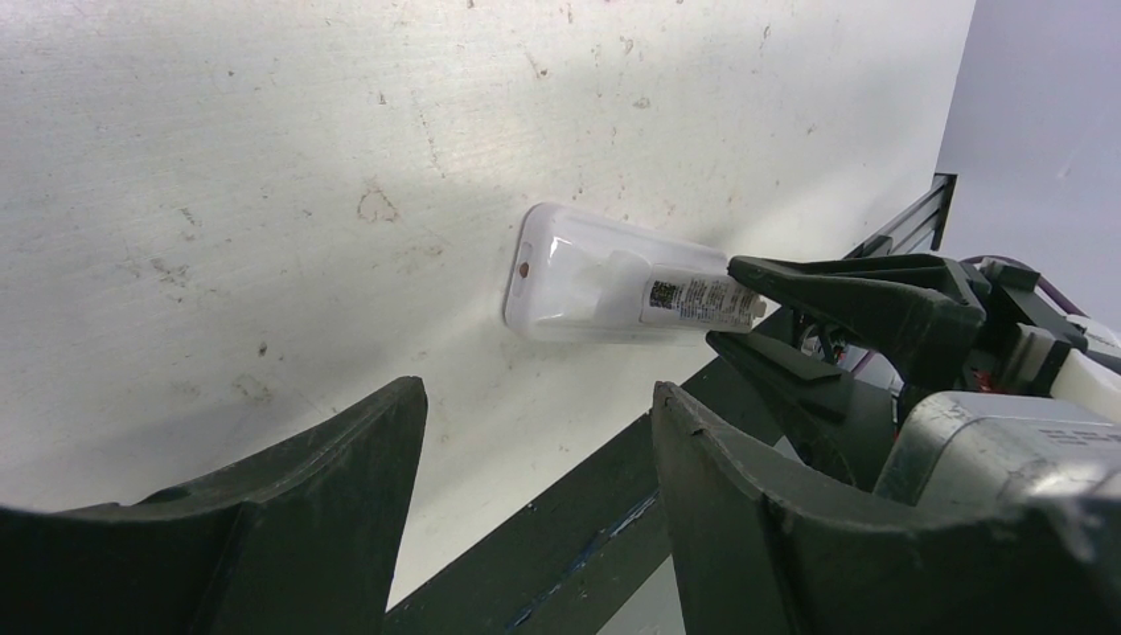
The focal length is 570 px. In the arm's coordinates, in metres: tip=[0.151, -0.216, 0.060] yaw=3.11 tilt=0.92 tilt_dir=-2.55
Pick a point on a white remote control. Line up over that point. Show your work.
White remote control: at (583, 281)
Spot straight below the gripper: (420, 332)
Error right in the picture: about 0.057 m
Error up in the picture: about 0.008 m
Picture right, in the arm's axes = (cos(yaw), sin(yaw)) = (cos(3.11), sin(3.11)) = (-1.000, 0.032)
Picture up, in the arm's axes = (-sin(yaw), cos(yaw)) = (-0.032, -1.000)
Move = error right * picture right + error up * picture up = 0.057 * (-1.000, 0.032) + 0.008 * (-0.032, -1.000) = (-0.057, -0.006) m
New position = tip + move = (0.151, -0.216) + (-0.057, -0.006) = (0.094, -0.222) m
Length of the move = sqrt((-0.057)^2 + (-0.006)^2) = 0.057 m
Lined up to begin with (within 0.02 m)? 0.057 >= 0.02, so no
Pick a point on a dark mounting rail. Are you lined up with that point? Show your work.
Dark mounting rail: at (621, 517)
Spot straight below the gripper: (420, 332)
Error right in the picture: about 0.118 m
Error up in the picture: about -0.150 m
Picture right, in the arm's axes = (cos(yaw), sin(yaw)) = (cos(3.11), sin(3.11)) = (-1.000, 0.032)
Picture up, in the arm's axes = (-sin(yaw), cos(yaw)) = (-0.032, -1.000)
Move = error right * picture right + error up * picture up = 0.118 * (-1.000, 0.032) + (-0.150) * (-0.032, -1.000) = (-0.113, 0.154) m
New position = tip + move = (0.151, -0.216) + (-0.113, 0.154) = (0.038, -0.062) m
Length of the move = sqrt((-0.113)^2 + 0.154^2) = 0.191 m
Lined up (within 0.02 m)? 0.191 >= 0.02, so no
